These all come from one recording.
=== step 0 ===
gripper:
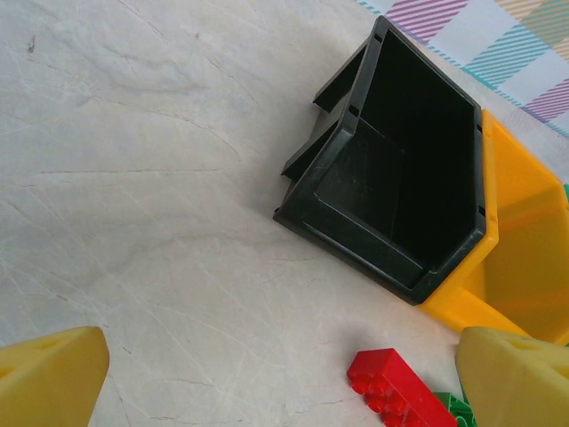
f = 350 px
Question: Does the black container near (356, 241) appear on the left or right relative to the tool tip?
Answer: right

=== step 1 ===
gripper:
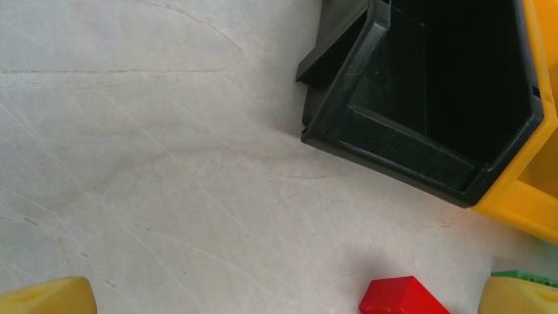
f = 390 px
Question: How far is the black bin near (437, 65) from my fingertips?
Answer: 25.4 cm

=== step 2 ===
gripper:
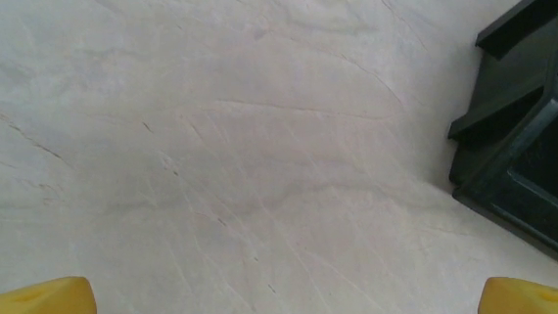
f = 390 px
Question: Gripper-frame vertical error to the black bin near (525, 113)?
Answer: up 0.6 cm

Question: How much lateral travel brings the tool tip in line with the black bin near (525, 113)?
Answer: right 12.2 cm

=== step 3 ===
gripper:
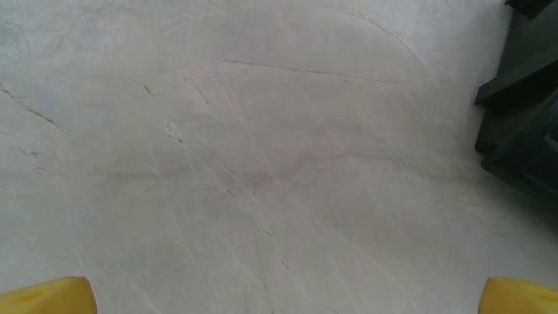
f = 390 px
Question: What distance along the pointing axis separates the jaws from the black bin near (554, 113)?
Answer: 8.8 cm

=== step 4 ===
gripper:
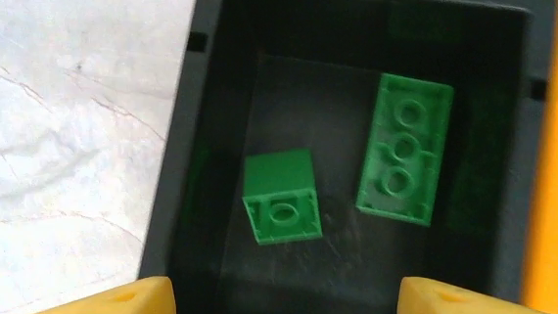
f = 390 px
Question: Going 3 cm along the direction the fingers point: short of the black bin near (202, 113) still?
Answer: yes

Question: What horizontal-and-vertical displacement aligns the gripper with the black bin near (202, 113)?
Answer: left 2.9 cm, then up 2.7 cm

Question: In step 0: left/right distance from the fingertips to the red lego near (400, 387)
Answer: right 7.0 cm

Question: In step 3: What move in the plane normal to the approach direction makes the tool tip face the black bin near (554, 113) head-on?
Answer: right 11.7 cm, then up 1.5 cm

